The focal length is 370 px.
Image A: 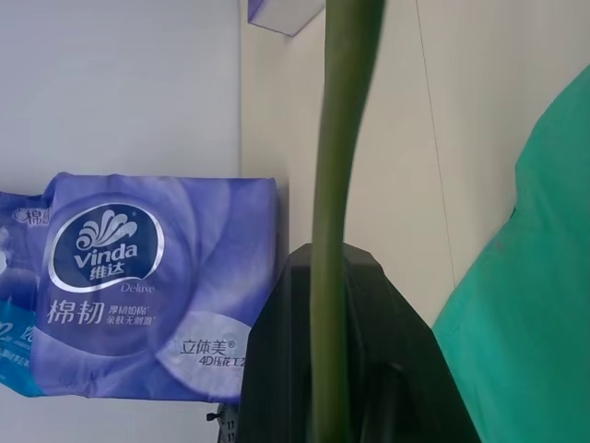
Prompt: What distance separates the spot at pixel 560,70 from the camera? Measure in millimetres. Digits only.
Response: 155

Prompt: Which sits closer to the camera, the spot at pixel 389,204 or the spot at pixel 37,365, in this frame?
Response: spot at pixel 389,204

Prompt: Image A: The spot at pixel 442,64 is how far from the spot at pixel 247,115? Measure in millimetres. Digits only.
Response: 410

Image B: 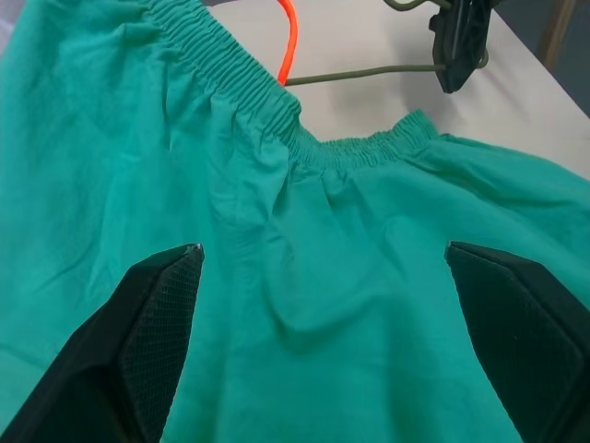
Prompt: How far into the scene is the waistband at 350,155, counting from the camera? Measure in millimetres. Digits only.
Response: 218

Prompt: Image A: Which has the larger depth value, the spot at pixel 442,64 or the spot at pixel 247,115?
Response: spot at pixel 247,115

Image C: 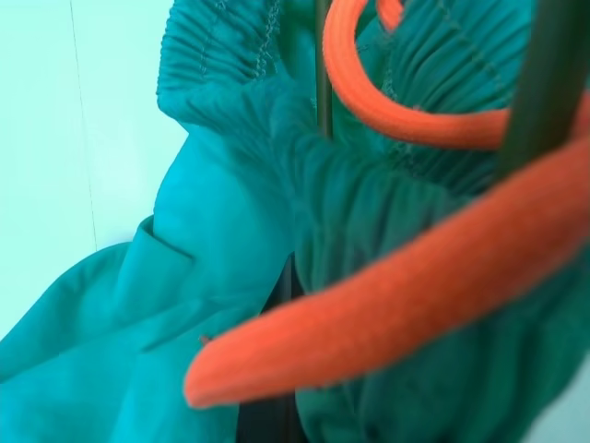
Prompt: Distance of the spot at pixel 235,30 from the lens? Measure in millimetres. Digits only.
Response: 102

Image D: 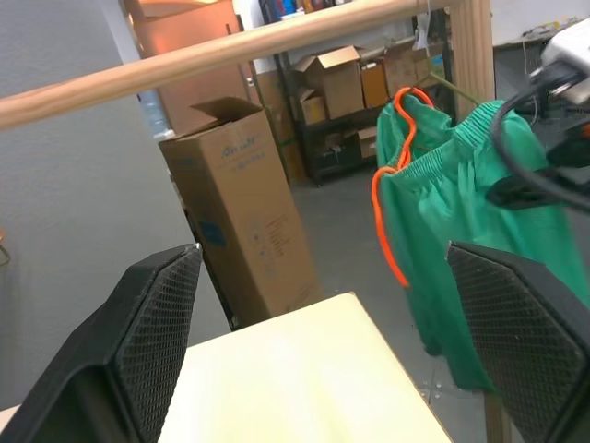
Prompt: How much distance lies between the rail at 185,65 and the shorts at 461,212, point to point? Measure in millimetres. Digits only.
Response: 292

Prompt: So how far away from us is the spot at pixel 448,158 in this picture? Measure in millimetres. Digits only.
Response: 335

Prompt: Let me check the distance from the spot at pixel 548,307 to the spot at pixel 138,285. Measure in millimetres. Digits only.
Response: 78

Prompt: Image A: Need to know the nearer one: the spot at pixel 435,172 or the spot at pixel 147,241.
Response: spot at pixel 435,172

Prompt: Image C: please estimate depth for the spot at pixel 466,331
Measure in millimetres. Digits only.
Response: 62

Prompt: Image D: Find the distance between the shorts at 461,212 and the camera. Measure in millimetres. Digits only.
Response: 331

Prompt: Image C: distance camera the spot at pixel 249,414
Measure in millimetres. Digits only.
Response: 64

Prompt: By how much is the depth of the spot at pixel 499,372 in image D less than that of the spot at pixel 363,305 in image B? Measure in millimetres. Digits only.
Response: 90

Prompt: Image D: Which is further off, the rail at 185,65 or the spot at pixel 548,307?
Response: rail at 185,65

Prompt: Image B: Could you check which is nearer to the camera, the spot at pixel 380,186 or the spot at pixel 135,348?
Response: spot at pixel 135,348

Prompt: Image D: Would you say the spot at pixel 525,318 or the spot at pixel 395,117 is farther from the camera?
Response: spot at pixel 395,117

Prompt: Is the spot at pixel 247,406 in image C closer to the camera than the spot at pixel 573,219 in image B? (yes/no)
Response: Yes.

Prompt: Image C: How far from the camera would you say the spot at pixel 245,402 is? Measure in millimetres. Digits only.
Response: 66

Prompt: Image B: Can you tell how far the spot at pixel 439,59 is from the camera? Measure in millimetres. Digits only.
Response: 243

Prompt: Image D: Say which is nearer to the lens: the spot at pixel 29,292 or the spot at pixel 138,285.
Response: spot at pixel 138,285

